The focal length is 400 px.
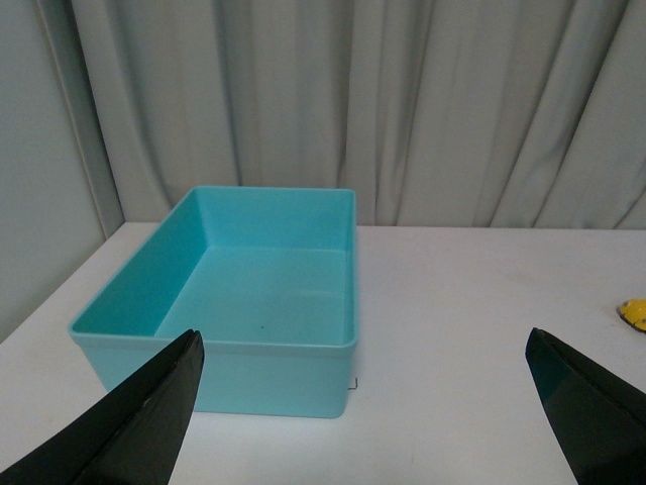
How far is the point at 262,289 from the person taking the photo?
529mm

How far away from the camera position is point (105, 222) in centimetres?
63.7

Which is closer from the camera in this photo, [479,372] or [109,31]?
[479,372]

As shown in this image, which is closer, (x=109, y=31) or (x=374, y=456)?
(x=374, y=456)

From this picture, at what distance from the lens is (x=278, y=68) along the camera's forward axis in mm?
539

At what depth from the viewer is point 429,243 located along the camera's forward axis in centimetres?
65.8

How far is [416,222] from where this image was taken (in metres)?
0.67

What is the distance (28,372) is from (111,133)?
1.155ft

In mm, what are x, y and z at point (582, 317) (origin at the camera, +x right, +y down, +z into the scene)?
(321, 86, 492)

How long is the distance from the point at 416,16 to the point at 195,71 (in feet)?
0.98

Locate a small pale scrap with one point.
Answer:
(355, 384)

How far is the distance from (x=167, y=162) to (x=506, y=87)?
1.679 feet

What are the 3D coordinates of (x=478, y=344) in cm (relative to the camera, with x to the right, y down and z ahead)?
(17.6, 10.7, 45.1)

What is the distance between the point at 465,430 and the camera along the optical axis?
0.36 metres

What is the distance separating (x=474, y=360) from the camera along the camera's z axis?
43.0cm

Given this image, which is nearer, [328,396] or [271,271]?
[328,396]

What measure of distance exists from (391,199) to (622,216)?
0.38 m

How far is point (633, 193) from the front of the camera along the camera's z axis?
0.62m
